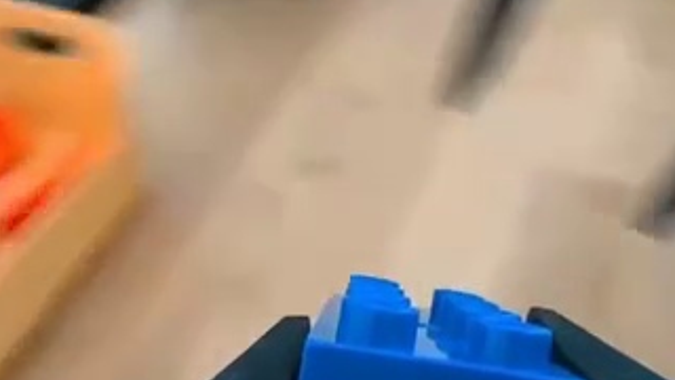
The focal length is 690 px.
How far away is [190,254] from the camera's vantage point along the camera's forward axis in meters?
0.317

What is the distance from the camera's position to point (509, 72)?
0.371m

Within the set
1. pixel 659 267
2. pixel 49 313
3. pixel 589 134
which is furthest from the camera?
pixel 589 134

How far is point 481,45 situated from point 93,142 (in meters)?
0.246

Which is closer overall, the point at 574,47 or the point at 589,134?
the point at 589,134

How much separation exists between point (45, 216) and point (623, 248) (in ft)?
0.783

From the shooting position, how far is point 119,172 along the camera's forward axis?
1.030 feet

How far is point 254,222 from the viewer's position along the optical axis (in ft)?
1.064

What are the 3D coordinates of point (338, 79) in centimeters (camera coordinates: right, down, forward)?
(0.1, -6.1, 38.5)

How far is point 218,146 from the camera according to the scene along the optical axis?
36.2 cm

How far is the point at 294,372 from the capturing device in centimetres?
8.1

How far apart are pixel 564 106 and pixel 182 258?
8.04 inches

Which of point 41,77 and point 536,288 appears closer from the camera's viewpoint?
point 536,288

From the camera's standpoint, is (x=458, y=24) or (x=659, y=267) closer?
(x=659, y=267)

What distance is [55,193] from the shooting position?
31.3cm

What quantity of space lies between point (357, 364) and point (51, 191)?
27.1 cm

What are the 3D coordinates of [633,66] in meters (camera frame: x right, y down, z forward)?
(0.158, -0.065, 0.362)

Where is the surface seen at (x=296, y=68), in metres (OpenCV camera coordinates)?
(-0.023, -0.069, 0.395)

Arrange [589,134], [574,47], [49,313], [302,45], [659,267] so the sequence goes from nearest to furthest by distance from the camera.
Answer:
[659,267] → [49,313] → [589,134] → [574,47] → [302,45]

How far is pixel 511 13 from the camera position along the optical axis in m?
0.173

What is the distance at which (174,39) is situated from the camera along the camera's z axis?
42.9cm

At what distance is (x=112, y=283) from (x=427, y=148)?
0.163m

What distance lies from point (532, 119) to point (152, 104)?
20.8cm
